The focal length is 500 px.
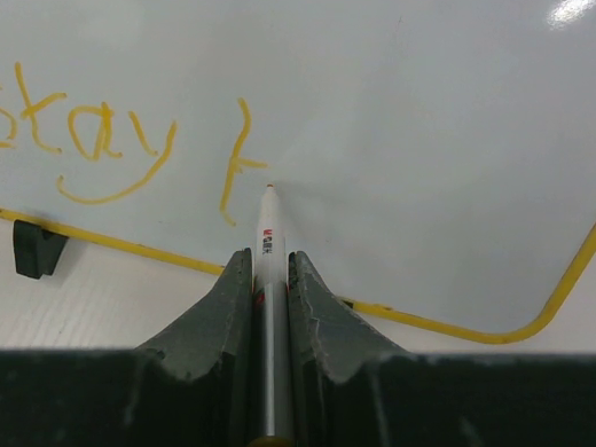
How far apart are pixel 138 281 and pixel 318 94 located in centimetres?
14.4

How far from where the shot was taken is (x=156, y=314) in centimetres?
26.3

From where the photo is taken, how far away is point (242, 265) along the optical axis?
0.128 meters

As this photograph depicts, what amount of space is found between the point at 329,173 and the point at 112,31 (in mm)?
108

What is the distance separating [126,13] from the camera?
0.633ft

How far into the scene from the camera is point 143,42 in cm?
19.8

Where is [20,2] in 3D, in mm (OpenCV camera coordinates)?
(-116, -92, 196)

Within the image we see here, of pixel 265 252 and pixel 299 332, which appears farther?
pixel 265 252

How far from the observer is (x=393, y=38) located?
0.184 metres

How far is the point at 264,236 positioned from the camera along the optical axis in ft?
0.540

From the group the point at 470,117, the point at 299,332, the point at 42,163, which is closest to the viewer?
the point at 299,332

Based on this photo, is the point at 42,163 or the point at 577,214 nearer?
the point at 577,214

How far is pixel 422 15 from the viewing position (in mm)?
179

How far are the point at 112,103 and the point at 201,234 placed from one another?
0.074m

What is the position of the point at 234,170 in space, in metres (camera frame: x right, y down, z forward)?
(-0.029, -0.024, 0.223)

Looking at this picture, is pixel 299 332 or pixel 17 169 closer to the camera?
pixel 299 332

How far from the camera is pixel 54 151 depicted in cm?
23.2

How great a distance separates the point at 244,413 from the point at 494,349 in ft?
0.692

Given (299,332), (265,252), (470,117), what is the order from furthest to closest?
(470,117) → (265,252) → (299,332)

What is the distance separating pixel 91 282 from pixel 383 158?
16.9 cm

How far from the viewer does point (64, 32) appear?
7.90 inches

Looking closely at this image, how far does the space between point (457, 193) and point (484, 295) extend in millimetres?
55

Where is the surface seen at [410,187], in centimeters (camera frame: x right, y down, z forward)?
(4.8, -1.6, 21.4)
